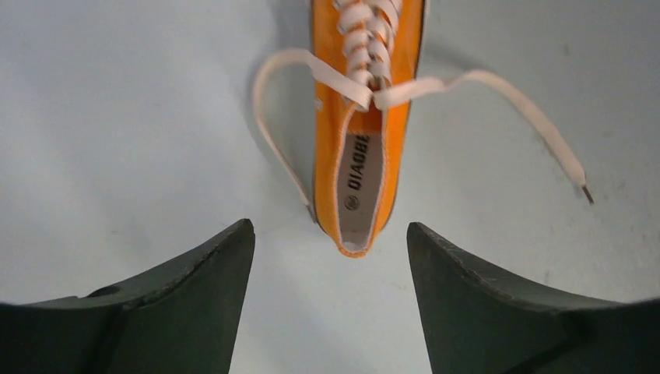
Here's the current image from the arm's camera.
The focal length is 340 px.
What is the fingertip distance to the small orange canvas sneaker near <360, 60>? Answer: That's about 0.110 m.
